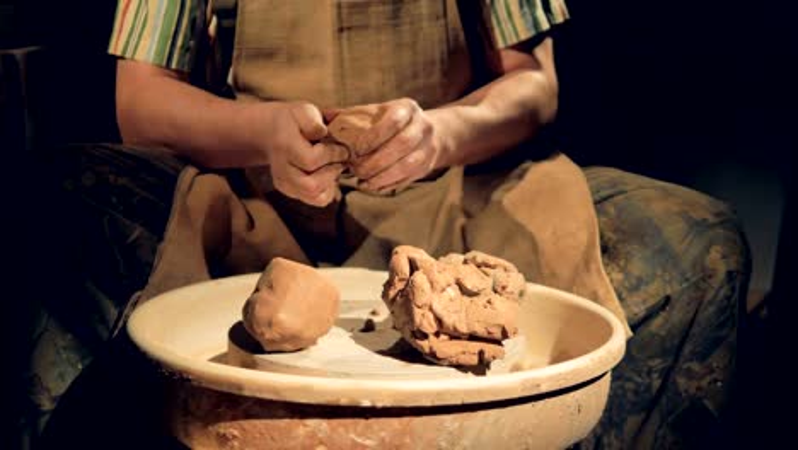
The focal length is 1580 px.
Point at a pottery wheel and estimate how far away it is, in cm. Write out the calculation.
Position in the image: (370, 346)
Opposite edges: (132, 336), (619, 357)
Span in pixels = sqrt((619 - 132)**2 + (357 - 336)**2) = 487 px
Real span ~ 48.1 cm
Distance from the camera = focal length * real span / span in pixels = 1580 * 48.1 / 487 = 156.1 cm
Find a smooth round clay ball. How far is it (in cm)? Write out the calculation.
Position in the image: (290, 305)
Opposite edges: (253, 334), (328, 280)
Span in pixels = sqrt((328 - 253)**2 + (334 - 280)**2) = 92 px
Real span ~ 9.0 cm
Distance from the camera = focal length * real span / span in pixels = 1580 * 9.0 / 92 = 154.6 cm
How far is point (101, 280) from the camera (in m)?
1.733
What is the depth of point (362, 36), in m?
1.901
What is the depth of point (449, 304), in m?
1.508
